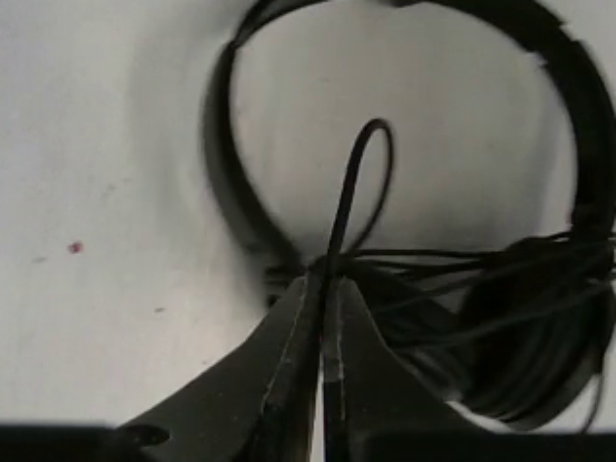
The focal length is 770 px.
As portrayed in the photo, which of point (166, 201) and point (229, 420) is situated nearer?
point (229, 420)

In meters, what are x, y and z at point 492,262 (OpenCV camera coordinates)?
(0.069, 0.012, 0.283)

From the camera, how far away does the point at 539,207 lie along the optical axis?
324mm

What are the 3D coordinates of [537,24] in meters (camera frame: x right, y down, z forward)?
(0.089, -0.081, 0.291)

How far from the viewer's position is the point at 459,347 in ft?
0.872

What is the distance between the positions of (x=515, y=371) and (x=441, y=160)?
0.092 metres

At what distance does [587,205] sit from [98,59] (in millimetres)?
189

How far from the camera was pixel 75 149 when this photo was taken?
27.5 cm

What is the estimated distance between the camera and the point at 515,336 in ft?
0.877

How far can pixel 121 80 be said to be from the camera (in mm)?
275

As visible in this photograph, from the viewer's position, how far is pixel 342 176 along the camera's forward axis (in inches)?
11.83

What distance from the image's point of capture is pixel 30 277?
0.278 meters

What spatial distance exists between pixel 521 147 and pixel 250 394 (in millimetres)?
253

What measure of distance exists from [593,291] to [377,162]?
9.6 cm

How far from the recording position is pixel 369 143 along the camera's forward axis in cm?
30.1

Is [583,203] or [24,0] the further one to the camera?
[583,203]

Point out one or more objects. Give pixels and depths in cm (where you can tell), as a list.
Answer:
- headband (221, 151): 26.9 cm
- cord (359, 168)
- ear cups (550, 340): 26.6 cm

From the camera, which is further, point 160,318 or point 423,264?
point 423,264
